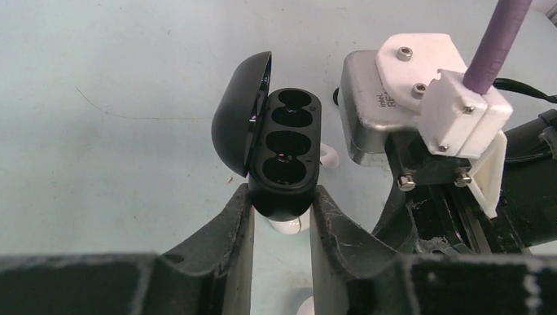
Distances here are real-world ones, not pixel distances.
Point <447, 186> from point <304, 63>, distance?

about 26.9 cm

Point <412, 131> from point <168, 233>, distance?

about 18.6 cm

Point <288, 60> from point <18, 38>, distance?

about 24.3 cm

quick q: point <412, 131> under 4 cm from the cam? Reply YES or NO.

NO

